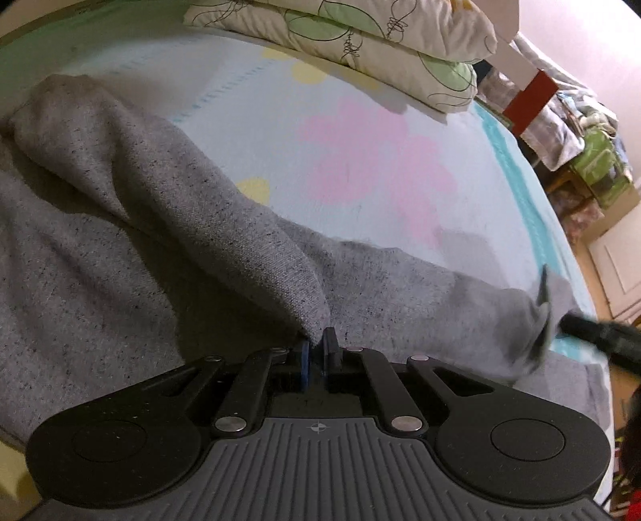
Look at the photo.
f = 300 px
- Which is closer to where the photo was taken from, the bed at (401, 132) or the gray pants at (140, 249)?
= gray pants
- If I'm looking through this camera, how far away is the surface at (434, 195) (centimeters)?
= 34.7
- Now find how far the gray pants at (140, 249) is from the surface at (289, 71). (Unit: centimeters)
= 39.7
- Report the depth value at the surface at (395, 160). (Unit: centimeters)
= 35.6
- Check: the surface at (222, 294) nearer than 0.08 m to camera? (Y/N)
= N
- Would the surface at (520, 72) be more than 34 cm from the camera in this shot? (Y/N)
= Y
